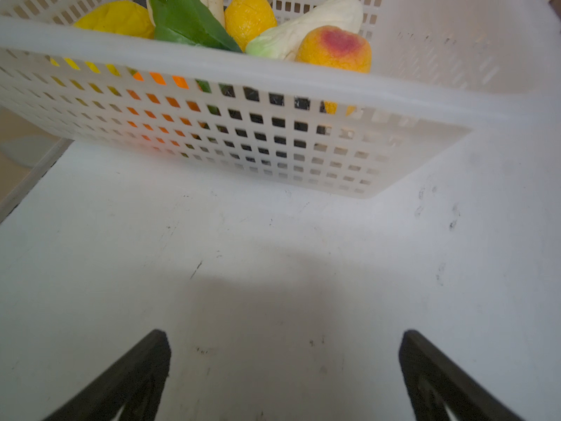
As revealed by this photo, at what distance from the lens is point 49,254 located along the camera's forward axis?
15.9cm

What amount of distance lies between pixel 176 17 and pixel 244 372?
23.3 centimetres

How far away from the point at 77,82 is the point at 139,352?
14.1 centimetres

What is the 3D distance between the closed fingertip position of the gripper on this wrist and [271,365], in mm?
44

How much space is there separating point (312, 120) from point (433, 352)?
9.8cm

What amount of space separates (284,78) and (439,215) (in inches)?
6.34

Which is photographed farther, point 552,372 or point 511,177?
point 511,177

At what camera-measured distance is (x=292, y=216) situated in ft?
0.565

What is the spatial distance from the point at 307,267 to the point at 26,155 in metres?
0.286

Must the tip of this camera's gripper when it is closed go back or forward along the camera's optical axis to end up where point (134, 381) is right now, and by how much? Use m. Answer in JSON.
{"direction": "back", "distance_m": 0.020}

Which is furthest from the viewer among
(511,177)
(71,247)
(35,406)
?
(511,177)

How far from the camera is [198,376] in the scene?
0.126 metres

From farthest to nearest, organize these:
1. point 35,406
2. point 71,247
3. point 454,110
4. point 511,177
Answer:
point 511,177 > point 71,247 > point 35,406 > point 454,110

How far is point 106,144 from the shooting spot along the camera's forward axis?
19.6cm

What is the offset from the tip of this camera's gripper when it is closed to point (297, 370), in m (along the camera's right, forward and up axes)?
(0.008, 0.033, -0.030)

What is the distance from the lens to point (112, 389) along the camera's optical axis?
6.6 centimetres

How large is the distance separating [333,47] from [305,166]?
3.33 inches

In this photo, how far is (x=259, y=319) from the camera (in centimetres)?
14.0

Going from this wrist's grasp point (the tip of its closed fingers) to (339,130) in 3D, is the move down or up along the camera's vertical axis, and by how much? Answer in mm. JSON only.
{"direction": "up", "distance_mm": 87}

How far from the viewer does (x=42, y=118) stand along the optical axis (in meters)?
0.175

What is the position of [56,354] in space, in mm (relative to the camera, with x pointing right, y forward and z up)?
(-123, 132, -74)

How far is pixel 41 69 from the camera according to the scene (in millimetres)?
122

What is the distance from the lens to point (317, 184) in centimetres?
17.3

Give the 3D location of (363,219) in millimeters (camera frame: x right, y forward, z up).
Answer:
(61, 172, -6)

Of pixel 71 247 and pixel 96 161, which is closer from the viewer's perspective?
pixel 71 247

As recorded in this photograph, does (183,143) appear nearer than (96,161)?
Yes

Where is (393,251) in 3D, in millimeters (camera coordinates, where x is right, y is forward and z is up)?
(79, 161, -26)
